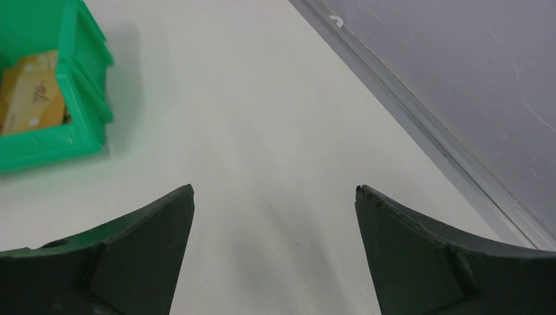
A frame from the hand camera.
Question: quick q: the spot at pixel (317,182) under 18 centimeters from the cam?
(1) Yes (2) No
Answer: (2) No

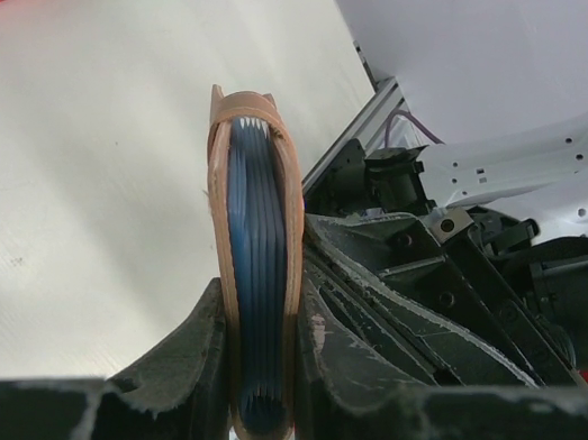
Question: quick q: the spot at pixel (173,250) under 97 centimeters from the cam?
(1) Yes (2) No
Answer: (1) Yes

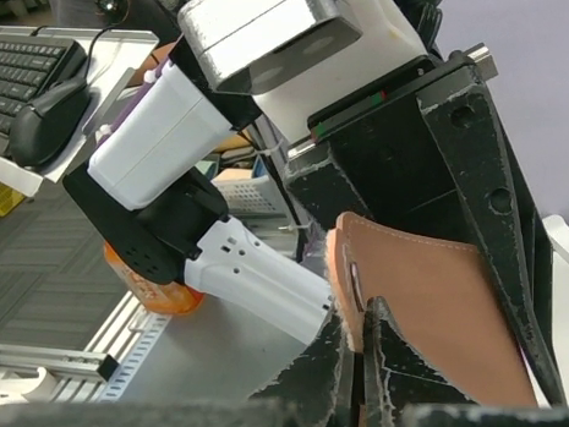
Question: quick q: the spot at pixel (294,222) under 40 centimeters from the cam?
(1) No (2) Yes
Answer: (1) No

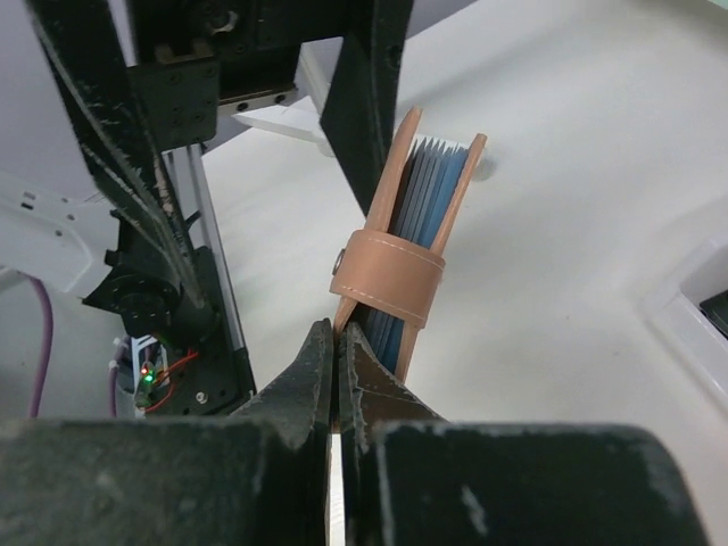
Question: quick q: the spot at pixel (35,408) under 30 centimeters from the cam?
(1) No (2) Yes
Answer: (1) No

